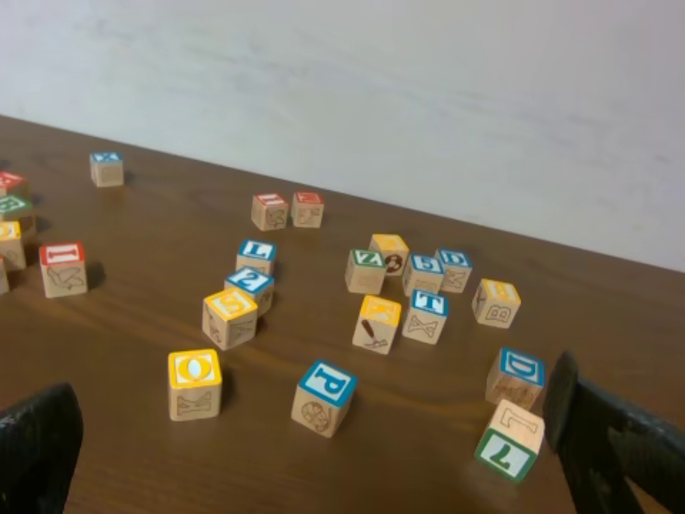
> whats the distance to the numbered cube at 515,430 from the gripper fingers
about 0.237 metres
